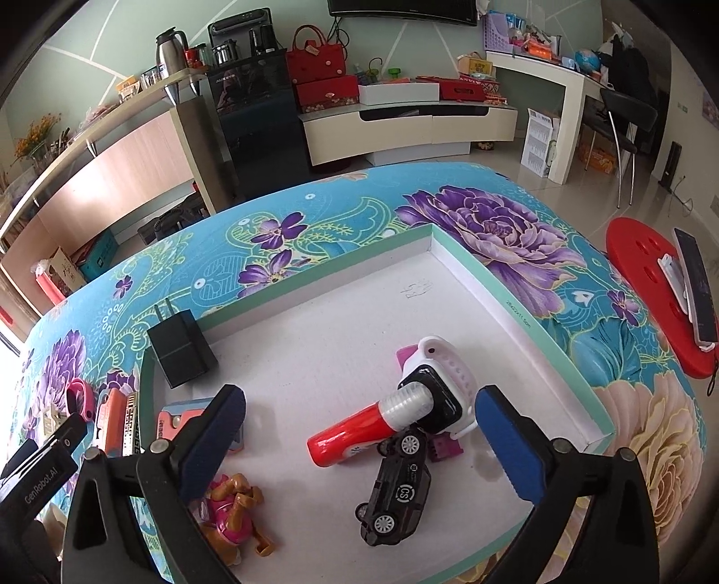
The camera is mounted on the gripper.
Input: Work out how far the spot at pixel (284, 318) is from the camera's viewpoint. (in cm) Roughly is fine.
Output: 23
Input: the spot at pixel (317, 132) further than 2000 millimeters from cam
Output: no
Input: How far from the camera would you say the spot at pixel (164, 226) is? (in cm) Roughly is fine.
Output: 85
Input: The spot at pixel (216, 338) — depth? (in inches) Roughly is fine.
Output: 9
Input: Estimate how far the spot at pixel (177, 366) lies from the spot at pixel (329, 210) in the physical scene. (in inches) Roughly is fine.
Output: 9
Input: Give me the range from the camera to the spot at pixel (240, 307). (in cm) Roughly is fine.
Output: 21
